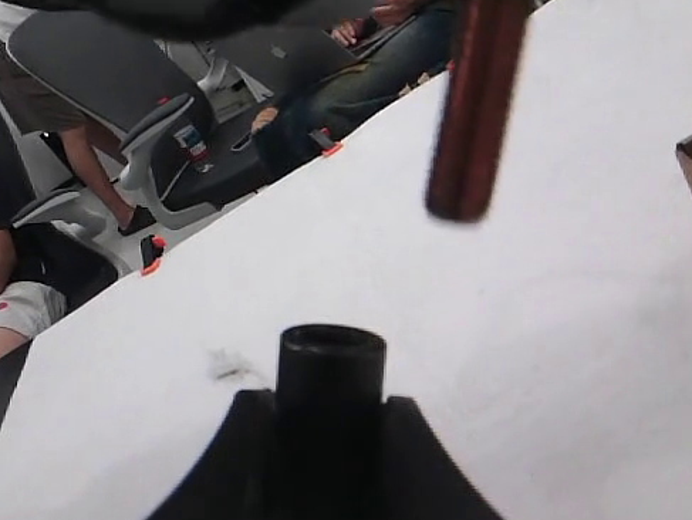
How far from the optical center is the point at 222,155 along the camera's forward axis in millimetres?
2041

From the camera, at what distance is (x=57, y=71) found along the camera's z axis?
5.987 ft

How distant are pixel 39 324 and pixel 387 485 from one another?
4.772ft

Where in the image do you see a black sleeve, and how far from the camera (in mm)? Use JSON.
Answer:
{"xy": [326, 476], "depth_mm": 113}

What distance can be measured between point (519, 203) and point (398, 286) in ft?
0.262

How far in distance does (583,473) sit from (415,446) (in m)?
0.162

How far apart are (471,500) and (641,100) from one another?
36.3cm

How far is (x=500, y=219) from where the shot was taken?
1.263 feet

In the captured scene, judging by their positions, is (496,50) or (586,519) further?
(586,519)

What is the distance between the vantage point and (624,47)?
1.494 ft

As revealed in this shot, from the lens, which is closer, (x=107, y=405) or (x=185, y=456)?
(x=185, y=456)

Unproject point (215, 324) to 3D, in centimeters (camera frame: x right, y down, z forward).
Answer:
(-9.0, 4.5, 47.7)

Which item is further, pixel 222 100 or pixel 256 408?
pixel 222 100

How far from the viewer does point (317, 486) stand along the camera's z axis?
11.3 centimetres

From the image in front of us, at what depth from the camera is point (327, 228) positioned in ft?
1.639

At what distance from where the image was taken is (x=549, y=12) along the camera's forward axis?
576 millimetres

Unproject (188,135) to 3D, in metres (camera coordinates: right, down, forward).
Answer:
(-0.485, -0.383, 2.136)

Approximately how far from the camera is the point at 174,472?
14.59 inches
